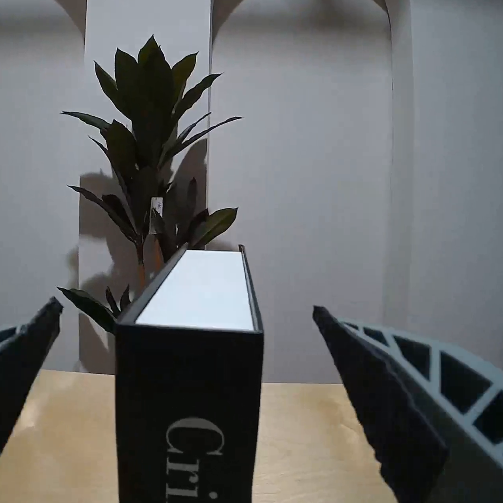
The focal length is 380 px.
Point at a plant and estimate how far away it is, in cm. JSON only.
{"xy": [146, 88], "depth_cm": 114.8}
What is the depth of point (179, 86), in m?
1.205
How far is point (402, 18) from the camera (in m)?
1.463
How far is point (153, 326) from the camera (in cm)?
10.1
